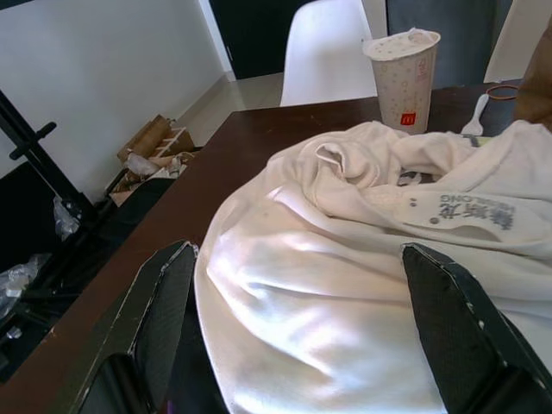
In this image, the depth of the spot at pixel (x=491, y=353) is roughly 6.9 centimetres.
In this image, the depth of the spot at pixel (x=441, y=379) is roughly 8.3 centimetres.
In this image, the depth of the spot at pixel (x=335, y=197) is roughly 15.8 centimetres.
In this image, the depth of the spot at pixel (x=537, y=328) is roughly 11.2 centimetres.
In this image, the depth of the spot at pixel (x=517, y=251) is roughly 12.7 centimetres.
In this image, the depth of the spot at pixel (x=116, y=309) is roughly 7.4 centimetres.
